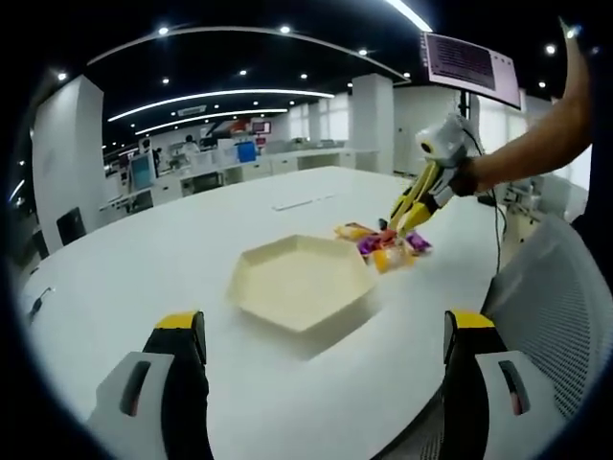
How far does the spot at (352, 366) lie from the point of view of this shot, in cm?
Answer:
17.6cm.
whats closer to the camera the spot at (374, 165) or the spot at (429, 286)
Answer:
The spot at (429, 286).
Is the spot at (375, 68) less than 200cm away from where the picture was taken? Yes or no?
Answer:
No.
What is the depth value of the spot at (366, 61), in cm?
Answer:
315.9cm.
Find the depth of the spot at (223, 267). In cm, please.
Answer:
35.0cm.
What is the Euclidean distance between the spot at (374, 165) and the spot at (429, 286), in cm?
Answer:
431.4cm.
Would you say the spot at (478, 302) sits under 40cm away from the camera? Yes or no?
Answer:
Yes.
